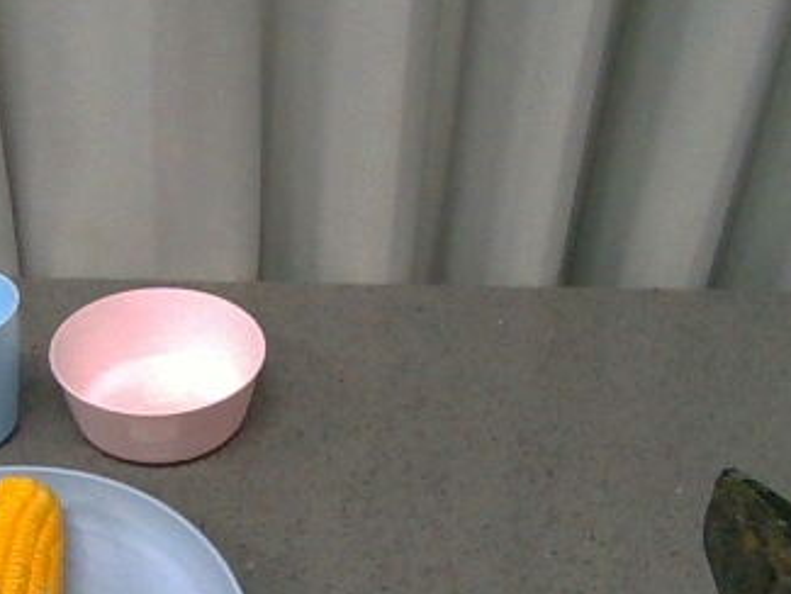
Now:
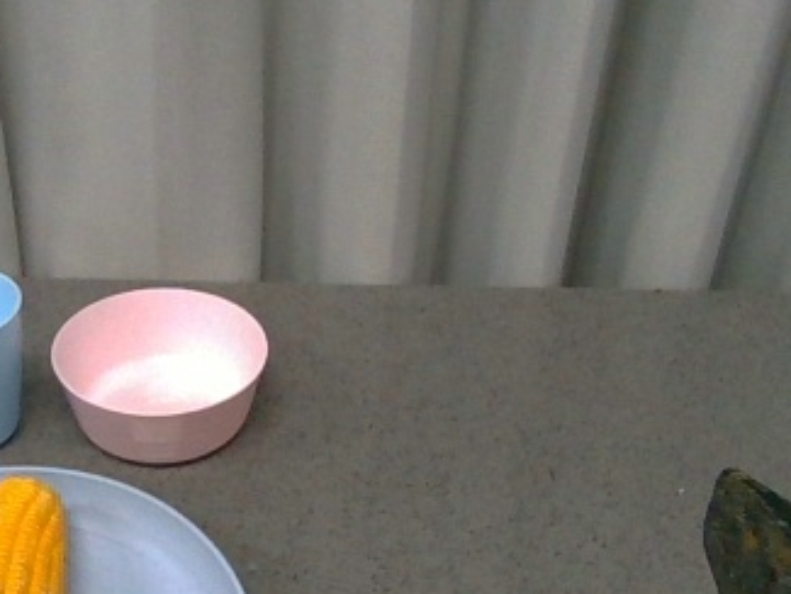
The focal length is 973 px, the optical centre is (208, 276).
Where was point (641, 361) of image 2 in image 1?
[638, 360]
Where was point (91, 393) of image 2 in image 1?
[88, 392]
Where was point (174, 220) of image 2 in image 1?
[171, 220]
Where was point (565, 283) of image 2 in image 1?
[563, 282]
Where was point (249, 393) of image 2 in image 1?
[246, 392]
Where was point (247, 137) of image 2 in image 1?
[244, 137]
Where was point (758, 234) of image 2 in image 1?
[755, 233]
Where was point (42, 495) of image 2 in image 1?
[40, 494]
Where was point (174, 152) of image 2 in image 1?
[171, 152]
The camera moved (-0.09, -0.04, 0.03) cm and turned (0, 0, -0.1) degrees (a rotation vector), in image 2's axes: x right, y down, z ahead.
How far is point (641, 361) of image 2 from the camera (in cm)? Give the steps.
Same point in image 1: (638, 360)
Lens distortion: small
With the camera's turn undone = (638, 360) rotated by (0, 0, 0.1) degrees = (638, 361)
Shift in x = 638 - 641 = -3 px, too small to triangulate
Depth ≈ 60.1 cm
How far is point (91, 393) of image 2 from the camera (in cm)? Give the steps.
Same point in image 1: (88, 392)
Lens distortion: small
With the camera's turn undone = (88, 392) rotated by (0, 0, 0.1) degrees = (88, 392)
Shift in x = 88 - 91 = -3 px, too small to triangulate
Depth ≈ 55.9 cm
